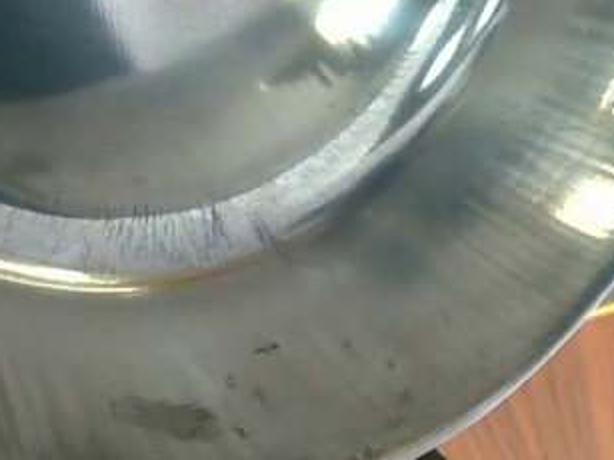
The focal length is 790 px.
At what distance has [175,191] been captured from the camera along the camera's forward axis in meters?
0.12

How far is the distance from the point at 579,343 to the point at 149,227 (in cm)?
15.4

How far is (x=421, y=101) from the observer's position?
0.420 ft

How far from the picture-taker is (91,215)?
114mm

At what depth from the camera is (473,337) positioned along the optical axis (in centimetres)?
10.9

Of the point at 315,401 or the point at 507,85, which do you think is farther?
the point at 507,85

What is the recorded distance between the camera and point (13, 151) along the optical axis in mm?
111

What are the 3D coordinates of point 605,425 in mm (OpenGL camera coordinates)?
(100, -65, -256)

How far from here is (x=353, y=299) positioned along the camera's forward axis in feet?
0.38

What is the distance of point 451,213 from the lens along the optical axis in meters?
0.12

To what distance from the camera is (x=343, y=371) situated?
0.342 ft

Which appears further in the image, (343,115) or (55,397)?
(343,115)

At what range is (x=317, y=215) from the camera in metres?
0.13

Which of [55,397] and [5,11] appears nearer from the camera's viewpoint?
[55,397]

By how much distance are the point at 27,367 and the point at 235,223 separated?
4.1 centimetres

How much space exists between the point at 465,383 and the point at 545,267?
0.02m

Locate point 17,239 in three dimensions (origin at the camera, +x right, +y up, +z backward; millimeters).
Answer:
(-39, -1, -107)

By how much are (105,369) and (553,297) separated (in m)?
0.06

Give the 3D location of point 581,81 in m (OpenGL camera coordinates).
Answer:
(0.042, 0.023, -0.124)

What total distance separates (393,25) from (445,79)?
12 mm

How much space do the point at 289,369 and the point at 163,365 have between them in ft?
0.05
